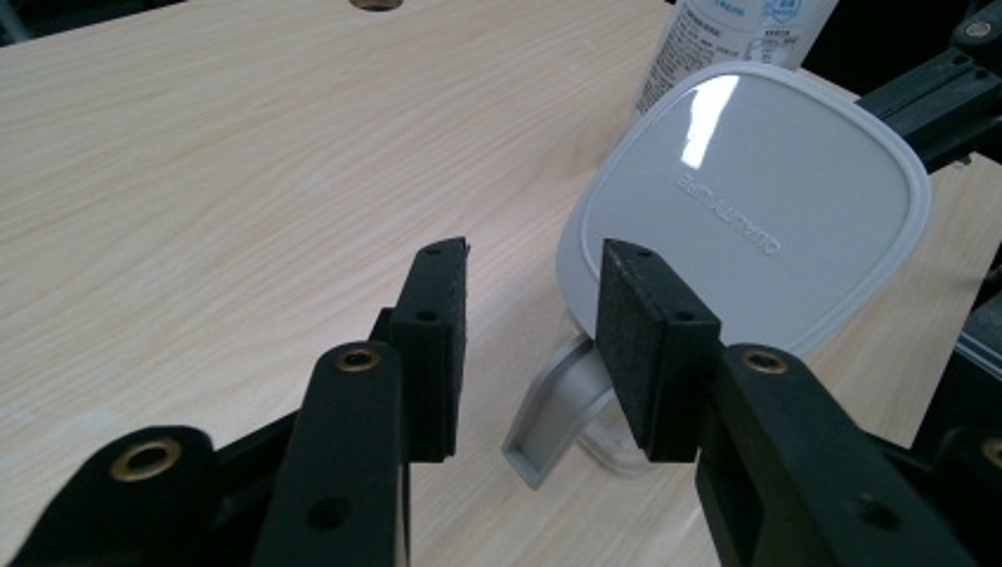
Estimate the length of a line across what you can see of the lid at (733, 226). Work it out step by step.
Actual size ≈ 8.6 cm
Endpoints: (622, 143), (849, 314)
Apparent size = √((849 - 622)² + (314 - 143)²) = 284 px
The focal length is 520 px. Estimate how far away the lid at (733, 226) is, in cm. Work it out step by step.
Distance = focal length · actual size / apparent size = 520 · 8.6 / 284 = 15.7 cm
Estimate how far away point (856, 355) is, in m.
0.29
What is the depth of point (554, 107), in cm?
40.0
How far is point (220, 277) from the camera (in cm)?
27.3
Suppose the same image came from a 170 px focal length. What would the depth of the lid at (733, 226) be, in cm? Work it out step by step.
Distance = focal length · actual size / apparent size = 170 · 8.6 / 284 = 5.1 cm
